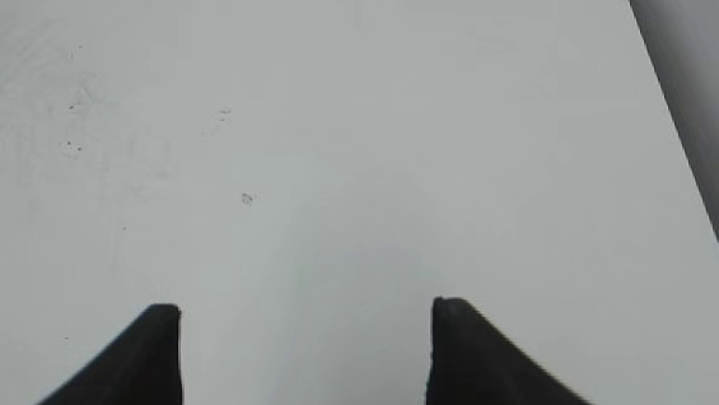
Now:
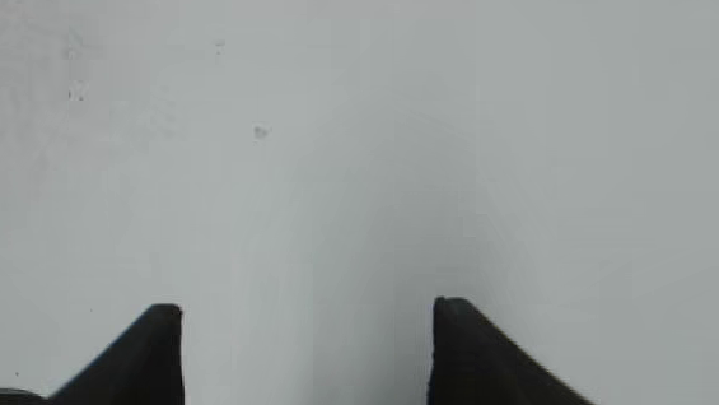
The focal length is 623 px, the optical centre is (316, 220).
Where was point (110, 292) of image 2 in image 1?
[79, 332]
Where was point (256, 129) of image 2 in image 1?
[243, 194]
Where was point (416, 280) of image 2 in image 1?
[382, 353]
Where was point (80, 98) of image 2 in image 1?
[79, 148]
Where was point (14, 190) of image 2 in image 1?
[0, 224]
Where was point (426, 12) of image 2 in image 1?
[411, 111]
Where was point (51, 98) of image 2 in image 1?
[51, 144]
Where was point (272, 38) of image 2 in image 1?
[268, 117]
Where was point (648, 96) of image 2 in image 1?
[606, 208]
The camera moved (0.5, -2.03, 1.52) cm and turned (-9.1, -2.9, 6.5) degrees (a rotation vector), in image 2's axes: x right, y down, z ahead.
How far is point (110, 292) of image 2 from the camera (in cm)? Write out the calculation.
Match in image 1: (79, 332)
Lens distortion: small
Corrected for the turn = (79, 332) rotated by (9.1, 2.9, -6.5) degrees = (127, 254)
Parallax in y = 254 - 292 = -38 px
Pixels from centre = 254 - 220 = 34 px
Depth = (focal length * move down - pixels from centre * move ahead) / parallax = (623 * (-2.03) - 34 * 1.52) / (-38) = (-1264.69 - 51.68) / (-38) = -1316.37 / (-38) = 34.6 cm
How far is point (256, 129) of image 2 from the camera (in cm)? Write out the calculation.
Match in image 1: (243, 194)
Lens distortion: small
Corrected for the turn = (243, 194) rotated by (9.1, 2.9, -6.5) degrees = (266, 101)
Parallax in y = 101 - 129 = -28 px
Pixels from centre = 101 - 220 = -119 px
Depth = (focal length * move down - pixels from centre * move ahead) / parallax = (623 * (-2.03) - (-119) * 1.52) / (-28) = (-1264.69 - (-180.88)) / (-28) = -1083.81 / (-28) = 38.7 cm
